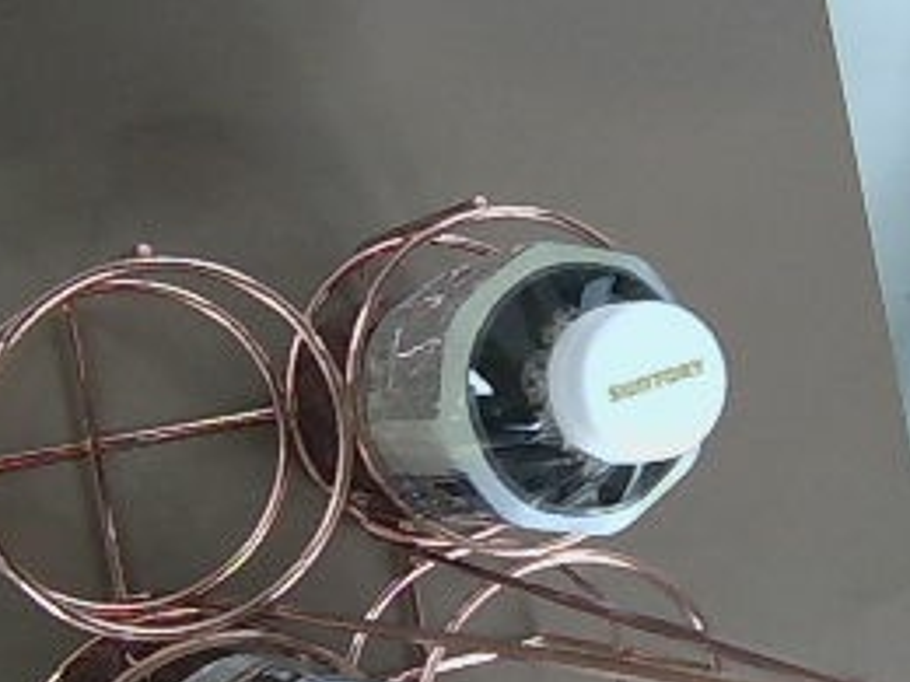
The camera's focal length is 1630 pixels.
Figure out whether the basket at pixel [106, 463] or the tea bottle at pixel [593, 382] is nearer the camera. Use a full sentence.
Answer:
From the camera's viewpoint, the closer of the tea bottle at pixel [593, 382] and the basket at pixel [106, 463] is the tea bottle.
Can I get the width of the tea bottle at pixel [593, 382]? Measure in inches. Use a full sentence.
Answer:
The span of the tea bottle at pixel [593, 382] from edge to edge is 2.7 inches.
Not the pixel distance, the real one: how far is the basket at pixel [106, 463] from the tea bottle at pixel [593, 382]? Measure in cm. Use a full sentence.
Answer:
A straight line from the basket at pixel [106, 463] to the tea bottle at pixel [593, 382] would be 17.7 centimeters long.
